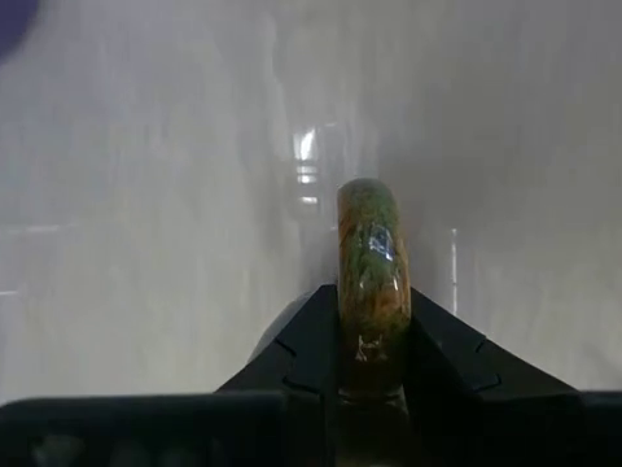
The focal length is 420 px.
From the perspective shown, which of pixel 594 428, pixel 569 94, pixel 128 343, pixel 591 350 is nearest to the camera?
pixel 594 428

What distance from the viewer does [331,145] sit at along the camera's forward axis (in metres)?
0.205

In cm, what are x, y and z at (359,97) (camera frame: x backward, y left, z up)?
(-19.8, -2.3, 6.4)

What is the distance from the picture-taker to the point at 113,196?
226 millimetres

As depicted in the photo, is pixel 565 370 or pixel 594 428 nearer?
pixel 594 428

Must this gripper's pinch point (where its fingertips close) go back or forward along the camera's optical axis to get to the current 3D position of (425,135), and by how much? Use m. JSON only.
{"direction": "forward", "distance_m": 0.089}

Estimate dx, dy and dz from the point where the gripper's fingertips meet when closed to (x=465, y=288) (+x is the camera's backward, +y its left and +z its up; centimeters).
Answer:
(-10.2, -6.1, -1.0)

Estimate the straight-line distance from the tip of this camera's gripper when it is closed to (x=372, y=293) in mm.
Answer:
29

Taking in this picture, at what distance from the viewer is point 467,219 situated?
203mm

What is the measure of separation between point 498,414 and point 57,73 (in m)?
0.244

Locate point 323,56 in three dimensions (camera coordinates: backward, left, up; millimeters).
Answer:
(-196, -6, 82)

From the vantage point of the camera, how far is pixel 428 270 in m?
0.211

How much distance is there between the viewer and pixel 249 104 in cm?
20.6

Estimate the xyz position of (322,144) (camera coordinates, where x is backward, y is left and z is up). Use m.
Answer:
(-0.205, -0.006, 0.043)

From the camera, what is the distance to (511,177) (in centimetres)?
19.6

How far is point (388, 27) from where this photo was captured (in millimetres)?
189

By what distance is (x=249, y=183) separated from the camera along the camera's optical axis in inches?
8.43

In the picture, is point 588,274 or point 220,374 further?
point 220,374

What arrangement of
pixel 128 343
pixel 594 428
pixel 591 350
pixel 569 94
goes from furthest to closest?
pixel 128 343
pixel 591 350
pixel 569 94
pixel 594 428

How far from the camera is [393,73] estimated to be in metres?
0.193

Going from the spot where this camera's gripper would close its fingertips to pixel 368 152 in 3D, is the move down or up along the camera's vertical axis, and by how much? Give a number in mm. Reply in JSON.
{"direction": "up", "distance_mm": 58}

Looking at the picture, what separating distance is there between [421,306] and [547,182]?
0.142 m

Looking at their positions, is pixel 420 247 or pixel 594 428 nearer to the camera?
pixel 594 428

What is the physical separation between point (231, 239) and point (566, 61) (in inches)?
7.09

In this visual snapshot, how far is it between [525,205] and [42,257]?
0.256m

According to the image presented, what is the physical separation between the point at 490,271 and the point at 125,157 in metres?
0.194

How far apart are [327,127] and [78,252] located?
15.1cm
